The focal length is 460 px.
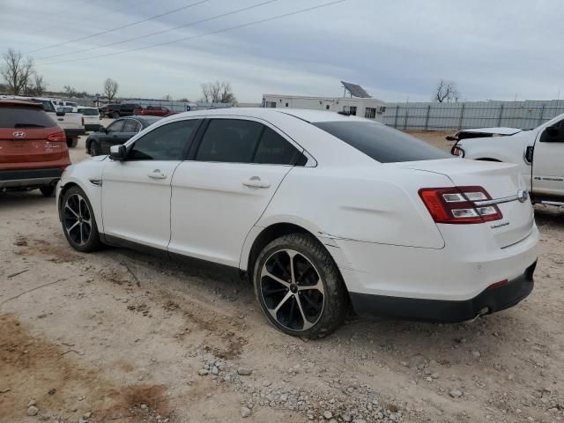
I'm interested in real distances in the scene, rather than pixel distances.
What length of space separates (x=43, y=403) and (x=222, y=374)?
101 centimetres

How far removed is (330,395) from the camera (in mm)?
2715

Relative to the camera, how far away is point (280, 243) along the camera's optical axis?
326 cm

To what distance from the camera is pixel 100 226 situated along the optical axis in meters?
4.84

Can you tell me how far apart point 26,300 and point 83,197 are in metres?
1.45

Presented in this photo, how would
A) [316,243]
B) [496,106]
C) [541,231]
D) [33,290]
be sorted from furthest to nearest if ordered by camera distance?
[496,106], [541,231], [33,290], [316,243]

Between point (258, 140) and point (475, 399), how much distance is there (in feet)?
7.50

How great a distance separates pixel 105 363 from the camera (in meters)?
2.99

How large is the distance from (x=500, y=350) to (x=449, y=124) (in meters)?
37.1

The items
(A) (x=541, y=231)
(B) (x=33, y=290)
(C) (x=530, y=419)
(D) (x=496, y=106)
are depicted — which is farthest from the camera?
(D) (x=496, y=106)

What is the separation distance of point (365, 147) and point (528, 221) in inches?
47.6

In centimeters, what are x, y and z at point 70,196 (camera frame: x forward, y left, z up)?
(523, 238, 17)

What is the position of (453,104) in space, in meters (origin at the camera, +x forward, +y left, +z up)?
(37.41, -13.82, 8.63)

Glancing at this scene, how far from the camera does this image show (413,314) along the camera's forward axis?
280 cm

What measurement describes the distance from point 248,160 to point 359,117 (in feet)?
3.98

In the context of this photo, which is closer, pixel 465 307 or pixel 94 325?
pixel 465 307

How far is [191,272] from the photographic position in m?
4.62

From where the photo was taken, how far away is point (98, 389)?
8.93 ft

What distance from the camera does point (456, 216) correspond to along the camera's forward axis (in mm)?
2635

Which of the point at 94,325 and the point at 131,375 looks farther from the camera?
the point at 94,325

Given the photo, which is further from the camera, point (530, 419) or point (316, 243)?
point (316, 243)

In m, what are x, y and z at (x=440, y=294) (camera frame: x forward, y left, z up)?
(2.69, -0.92, -0.48)

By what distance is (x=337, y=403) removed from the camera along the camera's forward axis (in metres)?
2.64
